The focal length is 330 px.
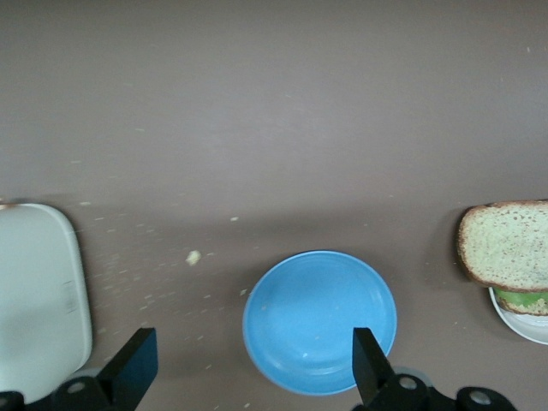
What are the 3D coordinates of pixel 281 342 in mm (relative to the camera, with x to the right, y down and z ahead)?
(6, 182, 451)

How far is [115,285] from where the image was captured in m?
0.445

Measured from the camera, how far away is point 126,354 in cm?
12.4

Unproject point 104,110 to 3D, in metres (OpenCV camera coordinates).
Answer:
(-0.218, -0.124, 0.416)

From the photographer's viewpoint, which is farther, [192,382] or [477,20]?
[192,382]

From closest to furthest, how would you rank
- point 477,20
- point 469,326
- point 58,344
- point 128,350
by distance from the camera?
1. point 128,350
2. point 58,344
3. point 477,20
4. point 469,326

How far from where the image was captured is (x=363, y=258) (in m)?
0.445

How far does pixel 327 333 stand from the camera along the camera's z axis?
451 millimetres

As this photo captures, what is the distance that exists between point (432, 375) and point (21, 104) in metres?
0.658

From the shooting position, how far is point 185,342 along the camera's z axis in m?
0.456

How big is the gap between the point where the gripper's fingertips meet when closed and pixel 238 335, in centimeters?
31.5

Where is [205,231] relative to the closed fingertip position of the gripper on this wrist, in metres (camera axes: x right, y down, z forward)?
(-0.084, -0.033, 0.273)

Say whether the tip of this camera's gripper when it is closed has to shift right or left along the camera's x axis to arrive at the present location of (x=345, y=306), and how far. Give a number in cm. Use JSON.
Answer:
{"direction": "right", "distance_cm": 10.3}

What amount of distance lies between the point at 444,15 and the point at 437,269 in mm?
324

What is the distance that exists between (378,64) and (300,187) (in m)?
0.183

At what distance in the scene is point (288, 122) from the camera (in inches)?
16.58

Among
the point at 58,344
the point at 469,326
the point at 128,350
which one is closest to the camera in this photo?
the point at 128,350

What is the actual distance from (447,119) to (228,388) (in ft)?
1.540

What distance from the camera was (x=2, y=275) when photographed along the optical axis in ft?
1.023

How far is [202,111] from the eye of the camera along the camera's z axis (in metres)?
0.418

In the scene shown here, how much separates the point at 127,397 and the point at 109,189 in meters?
0.361

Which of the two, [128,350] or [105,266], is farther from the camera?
[105,266]

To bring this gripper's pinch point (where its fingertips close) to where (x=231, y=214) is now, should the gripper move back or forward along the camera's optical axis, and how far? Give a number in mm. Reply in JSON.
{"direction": "forward", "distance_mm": 271}

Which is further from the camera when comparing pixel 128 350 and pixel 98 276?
pixel 98 276

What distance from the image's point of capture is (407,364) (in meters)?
0.464

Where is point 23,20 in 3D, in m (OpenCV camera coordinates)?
(-0.308, -0.229, 0.402)

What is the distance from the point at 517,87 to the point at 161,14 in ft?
1.497
